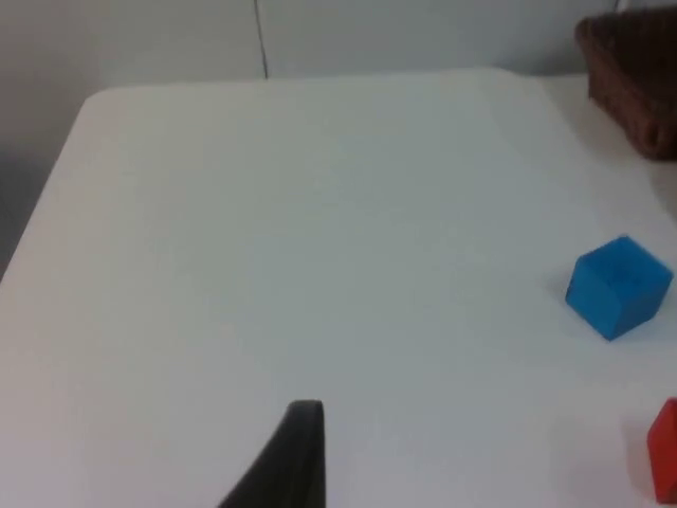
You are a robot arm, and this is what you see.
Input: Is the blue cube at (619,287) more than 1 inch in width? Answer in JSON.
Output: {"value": true}
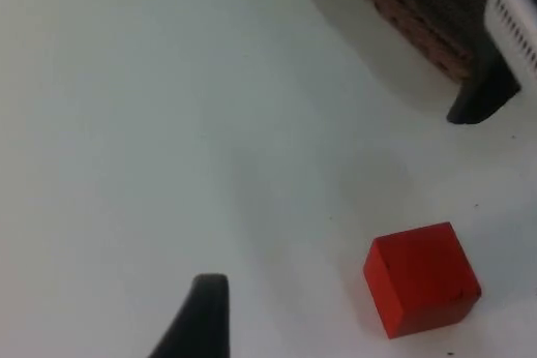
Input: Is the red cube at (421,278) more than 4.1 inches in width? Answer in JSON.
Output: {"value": false}
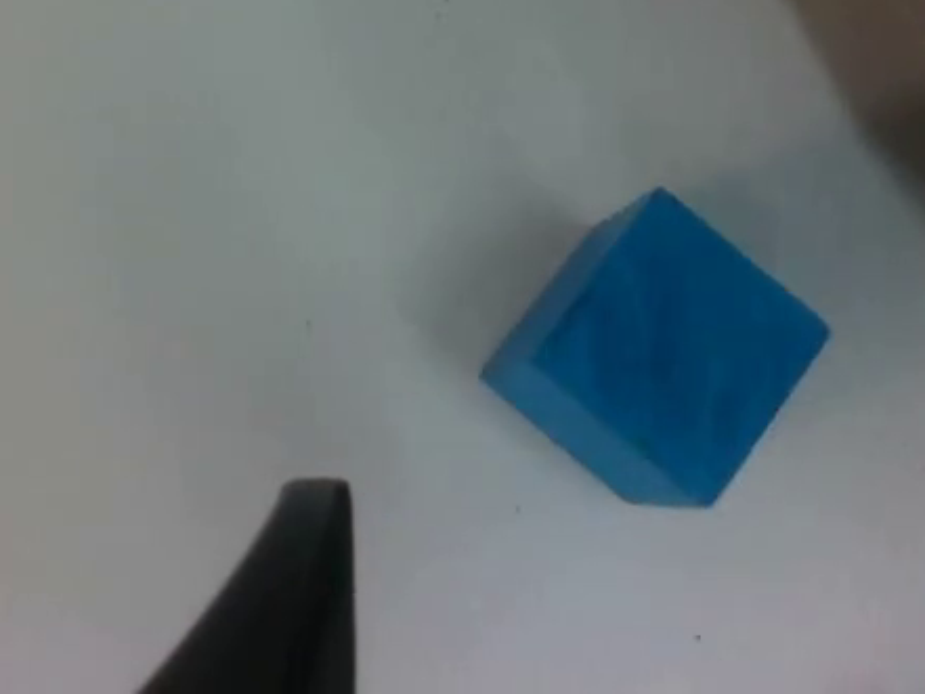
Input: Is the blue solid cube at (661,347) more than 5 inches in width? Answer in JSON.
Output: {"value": false}
